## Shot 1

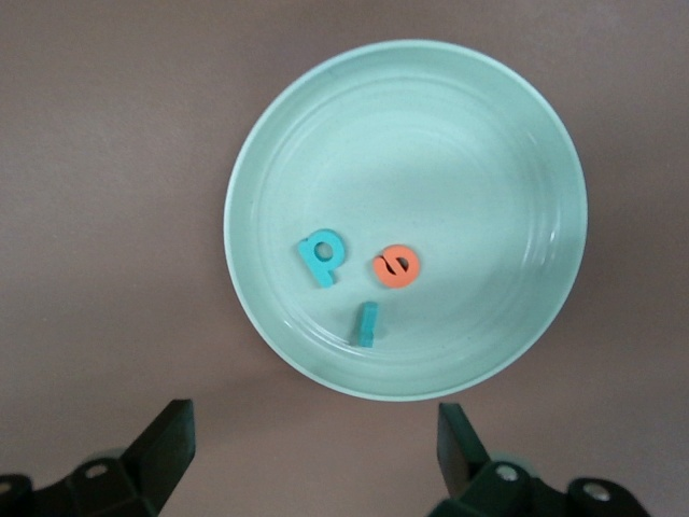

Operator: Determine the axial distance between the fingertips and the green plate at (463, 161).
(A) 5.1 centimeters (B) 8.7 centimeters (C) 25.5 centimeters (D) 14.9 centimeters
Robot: (B) 8.7 centimeters
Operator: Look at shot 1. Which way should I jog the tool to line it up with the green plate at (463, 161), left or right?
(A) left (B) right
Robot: (B) right
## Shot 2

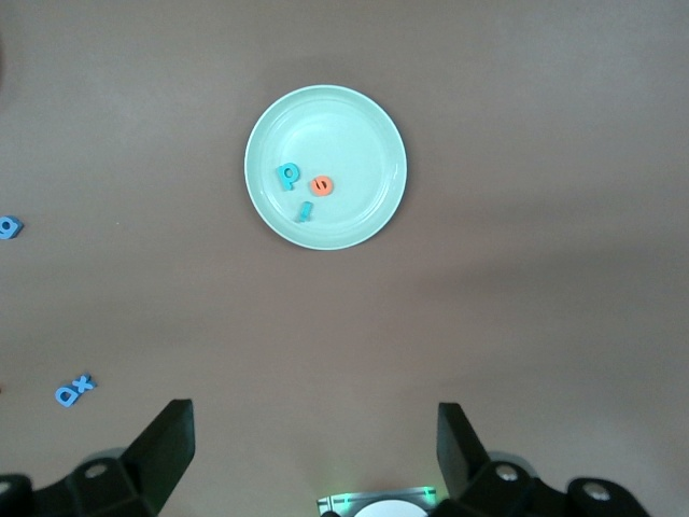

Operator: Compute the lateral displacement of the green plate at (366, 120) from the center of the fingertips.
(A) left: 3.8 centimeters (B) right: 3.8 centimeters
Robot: (B) right: 3.8 centimeters
